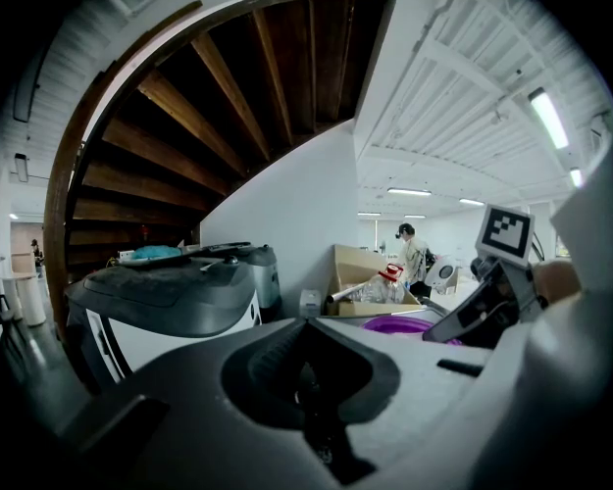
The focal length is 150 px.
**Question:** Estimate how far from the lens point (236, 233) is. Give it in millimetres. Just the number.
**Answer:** 1443

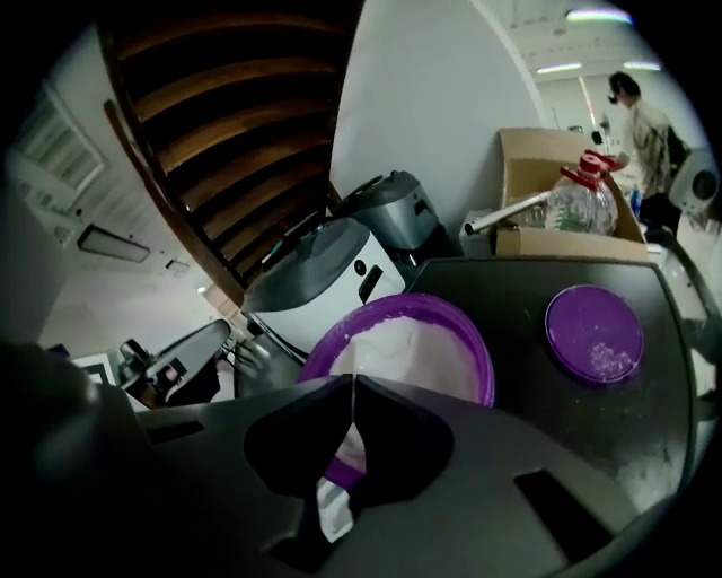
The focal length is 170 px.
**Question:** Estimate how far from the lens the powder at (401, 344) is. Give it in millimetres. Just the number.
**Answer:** 165

